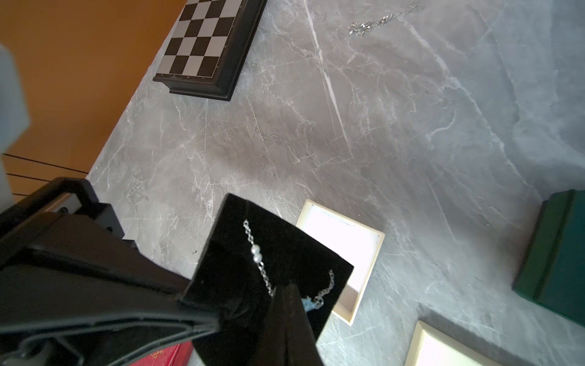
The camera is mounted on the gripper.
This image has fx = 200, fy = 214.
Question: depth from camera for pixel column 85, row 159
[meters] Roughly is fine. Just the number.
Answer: 0.48

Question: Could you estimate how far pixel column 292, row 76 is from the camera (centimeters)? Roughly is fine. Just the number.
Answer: 32

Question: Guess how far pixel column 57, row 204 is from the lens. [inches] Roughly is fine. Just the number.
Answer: 4

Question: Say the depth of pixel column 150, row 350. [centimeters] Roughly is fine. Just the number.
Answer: 9

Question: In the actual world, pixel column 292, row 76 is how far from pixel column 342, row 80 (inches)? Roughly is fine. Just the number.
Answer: 3

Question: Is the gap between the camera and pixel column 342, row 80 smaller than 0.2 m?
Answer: No

